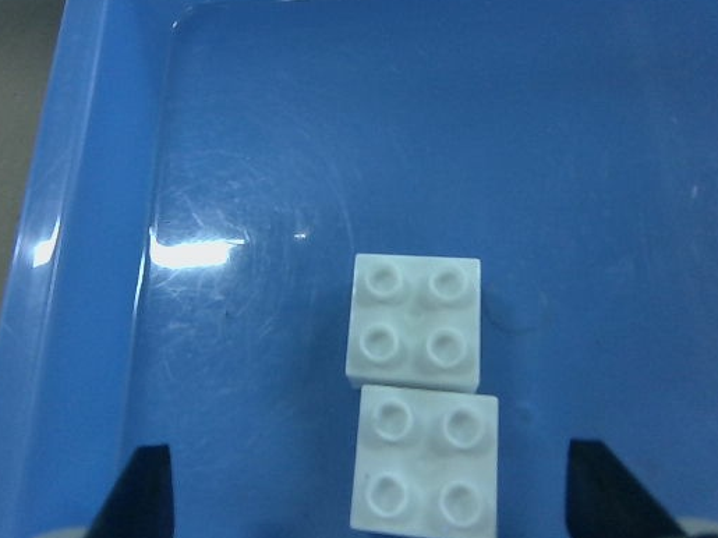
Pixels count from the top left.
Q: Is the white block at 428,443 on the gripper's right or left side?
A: From what I can see, right.
